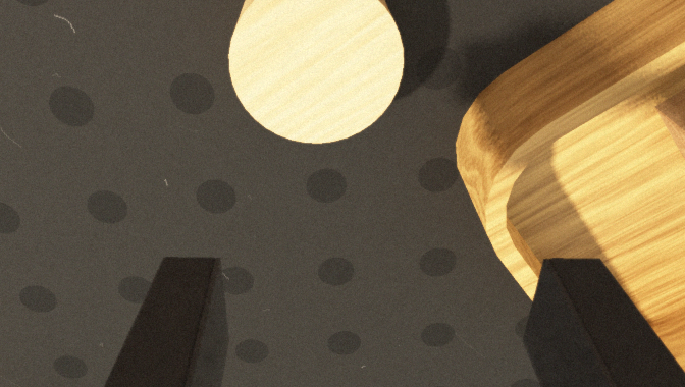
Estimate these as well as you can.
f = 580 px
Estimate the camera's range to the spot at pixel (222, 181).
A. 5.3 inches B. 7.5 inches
B
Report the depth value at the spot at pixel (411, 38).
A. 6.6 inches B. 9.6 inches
A
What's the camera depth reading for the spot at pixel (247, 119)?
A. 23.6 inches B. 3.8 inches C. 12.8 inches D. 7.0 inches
D
